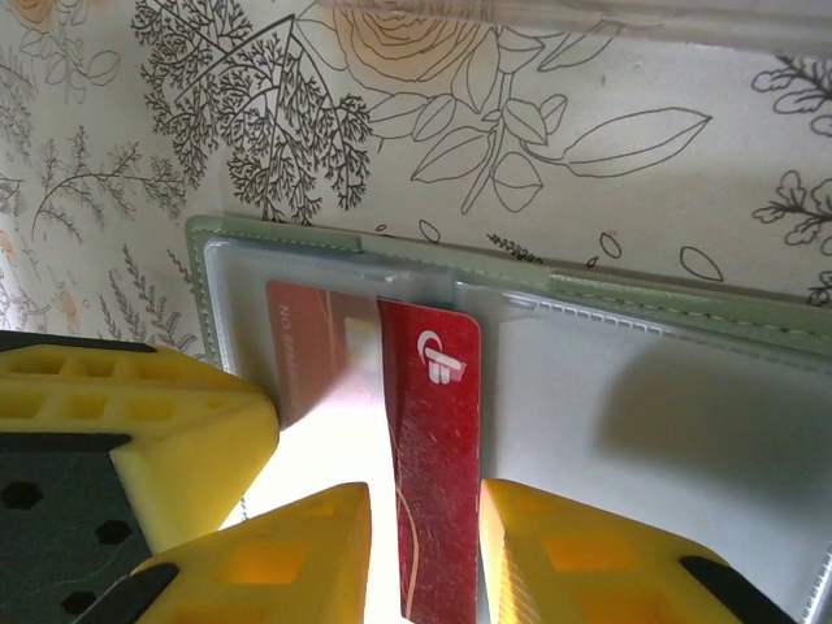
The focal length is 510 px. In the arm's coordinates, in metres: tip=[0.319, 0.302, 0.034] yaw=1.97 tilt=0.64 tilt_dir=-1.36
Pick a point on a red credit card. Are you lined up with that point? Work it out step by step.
Red credit card: at (429, 343)
Spot straight below the gripper: (462, 470)
Offset right in the image ≈ -0.008 m
Offset up in the image ≈ 0.026 m
Image right, in the arm's axes = (cos(yaw), sin(yaw)) = (cos(1.97), sin(1.97)) = (-0.389, 0.921)
Image up, in the arm's axes = (-sin(yaw), cos(yaw)) = (-0.921, -0.389)
Move = offset right × image right + offset up × image up = -0.008 × (-0.389, 0.921) + 0.026 × (-0.921, -0.389) = (-0.021, -0.017) m
New position = tip + move = (0.319, 0.302) + (-0.021, -0.017) = (0.298, 0.285) m
Length of the move = √((-0.021)² + (-0.017)²) = 0.027 m
Lined up (within 0.02 m)? 0.027 ≥ 0.02, so no
